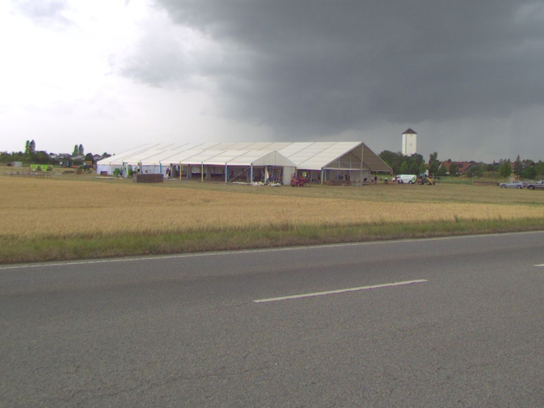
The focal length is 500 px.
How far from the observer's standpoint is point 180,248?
10016 mm

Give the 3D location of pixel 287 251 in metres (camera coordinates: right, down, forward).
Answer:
(0.30, 0.90, 10.12)

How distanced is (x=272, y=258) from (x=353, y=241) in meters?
3.23

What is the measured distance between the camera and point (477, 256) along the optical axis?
988 centimetres

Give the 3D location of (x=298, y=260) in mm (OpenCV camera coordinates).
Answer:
(447, 951, 8885)

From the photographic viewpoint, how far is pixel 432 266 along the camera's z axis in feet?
28.0

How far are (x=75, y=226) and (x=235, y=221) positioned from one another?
457cm

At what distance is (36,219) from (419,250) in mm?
10267

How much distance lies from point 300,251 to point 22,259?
5.06 metres

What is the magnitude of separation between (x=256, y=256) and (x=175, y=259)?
5.01 ft

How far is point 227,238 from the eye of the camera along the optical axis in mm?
10994

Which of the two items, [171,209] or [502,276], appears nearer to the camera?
[502,276]

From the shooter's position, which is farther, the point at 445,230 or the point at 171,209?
the point at 171,209

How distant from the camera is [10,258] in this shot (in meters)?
8.47

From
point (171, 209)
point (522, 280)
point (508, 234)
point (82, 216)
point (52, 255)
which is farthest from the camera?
point (171, 209)

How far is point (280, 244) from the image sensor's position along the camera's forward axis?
11.1m

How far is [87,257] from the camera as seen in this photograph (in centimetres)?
881

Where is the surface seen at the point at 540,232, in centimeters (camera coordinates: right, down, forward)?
(755, 75, 1453)

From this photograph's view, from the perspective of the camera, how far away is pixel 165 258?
897 centimetres

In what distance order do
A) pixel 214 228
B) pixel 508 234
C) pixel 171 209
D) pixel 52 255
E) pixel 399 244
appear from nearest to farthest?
pixel 52 255, pixel 399 244, pixel 214 228, pixel 508 234, pixel 171 209

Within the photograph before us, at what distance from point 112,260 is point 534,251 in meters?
8.36

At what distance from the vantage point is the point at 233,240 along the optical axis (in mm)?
10966

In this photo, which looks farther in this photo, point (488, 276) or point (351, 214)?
point (351, 214)
